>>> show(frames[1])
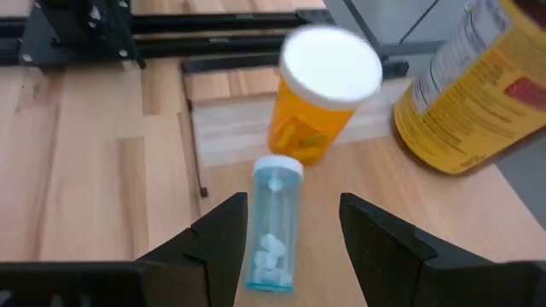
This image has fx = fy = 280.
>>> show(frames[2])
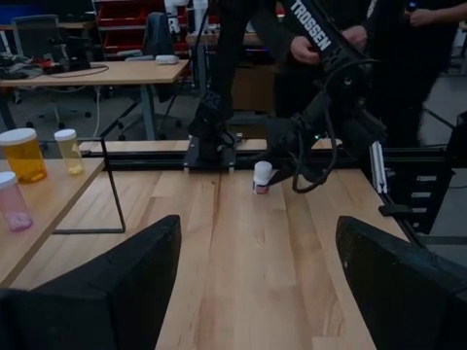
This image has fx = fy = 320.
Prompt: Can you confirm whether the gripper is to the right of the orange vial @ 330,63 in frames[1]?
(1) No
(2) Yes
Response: 1

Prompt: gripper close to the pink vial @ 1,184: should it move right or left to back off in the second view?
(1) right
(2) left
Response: 1

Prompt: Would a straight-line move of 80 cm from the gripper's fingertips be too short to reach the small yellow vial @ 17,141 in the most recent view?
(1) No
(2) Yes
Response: 1

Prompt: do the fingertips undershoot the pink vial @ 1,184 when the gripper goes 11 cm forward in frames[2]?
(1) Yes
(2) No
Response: 1

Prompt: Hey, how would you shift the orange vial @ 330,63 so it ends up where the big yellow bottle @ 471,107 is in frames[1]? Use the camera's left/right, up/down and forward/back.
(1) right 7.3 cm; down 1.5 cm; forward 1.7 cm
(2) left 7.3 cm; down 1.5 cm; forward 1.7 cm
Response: 1

